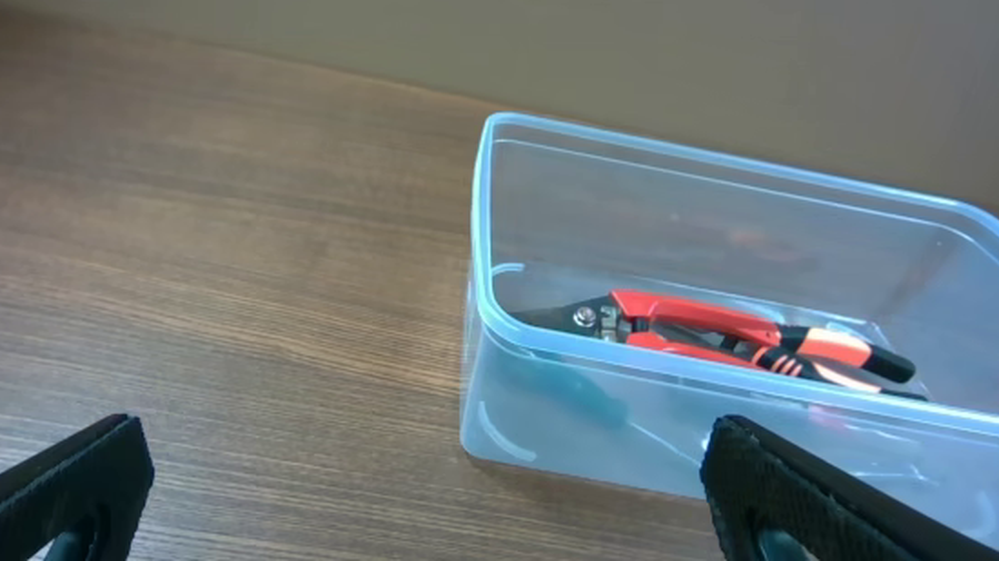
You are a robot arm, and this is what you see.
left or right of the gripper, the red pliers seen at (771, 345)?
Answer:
right
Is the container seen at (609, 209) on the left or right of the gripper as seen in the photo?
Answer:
right
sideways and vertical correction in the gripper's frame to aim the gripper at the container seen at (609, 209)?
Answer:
11.3 centimeters right / 8.0 centimeters down
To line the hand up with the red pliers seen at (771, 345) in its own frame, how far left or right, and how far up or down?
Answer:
20.2 centimeters right / 14.1 centimeters down
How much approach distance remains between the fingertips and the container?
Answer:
27.7 centimeters
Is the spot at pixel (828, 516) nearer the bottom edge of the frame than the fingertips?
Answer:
yes
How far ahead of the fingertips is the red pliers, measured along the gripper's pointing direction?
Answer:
21.5 centimeters
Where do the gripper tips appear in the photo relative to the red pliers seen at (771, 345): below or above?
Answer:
below
